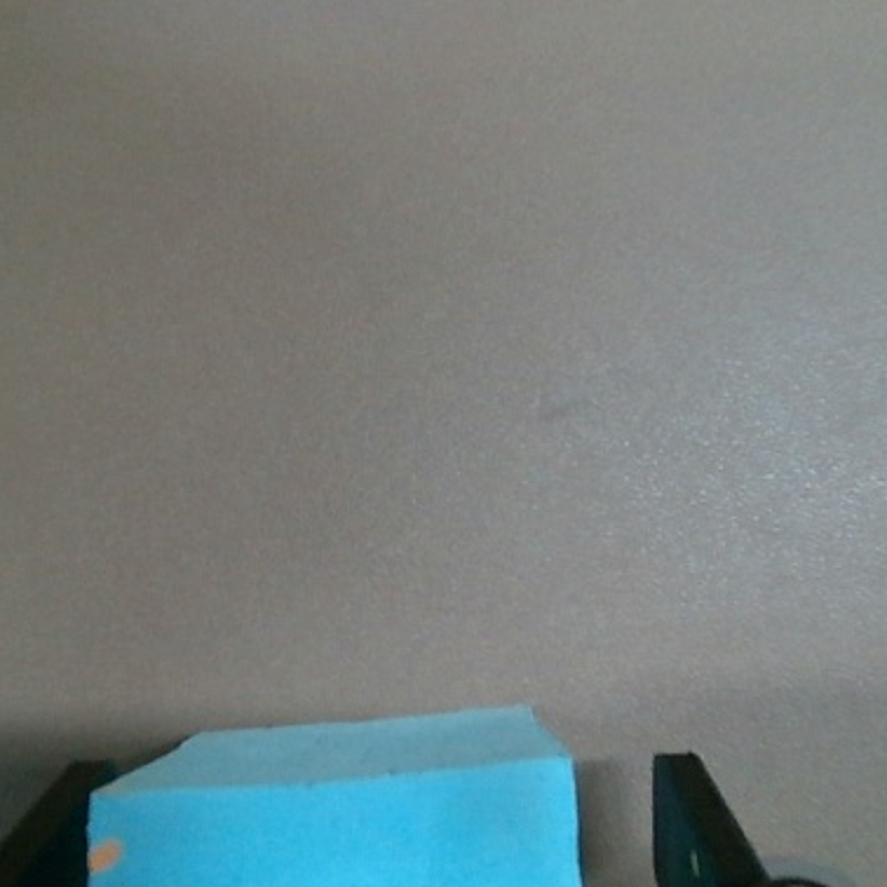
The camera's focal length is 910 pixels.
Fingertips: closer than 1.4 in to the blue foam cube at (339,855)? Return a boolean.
false

